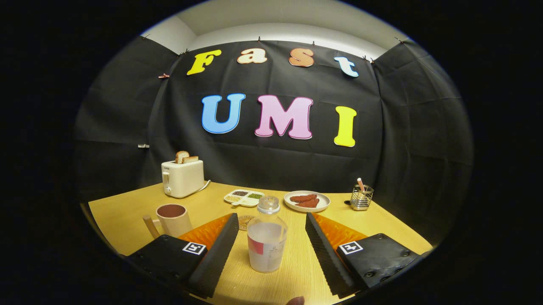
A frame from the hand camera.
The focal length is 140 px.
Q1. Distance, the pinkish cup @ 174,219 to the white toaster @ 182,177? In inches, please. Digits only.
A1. 14.0

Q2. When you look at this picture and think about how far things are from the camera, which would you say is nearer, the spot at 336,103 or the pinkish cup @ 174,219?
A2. pinkish cup @ 174,219

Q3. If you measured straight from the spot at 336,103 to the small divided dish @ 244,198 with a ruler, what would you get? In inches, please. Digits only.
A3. 32.1

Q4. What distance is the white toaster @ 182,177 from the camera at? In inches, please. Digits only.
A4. 18.9

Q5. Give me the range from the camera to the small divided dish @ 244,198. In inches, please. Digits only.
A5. 19.7

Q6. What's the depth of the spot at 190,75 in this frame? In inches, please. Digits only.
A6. 32.8

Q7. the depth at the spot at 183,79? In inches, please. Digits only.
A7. 33.1

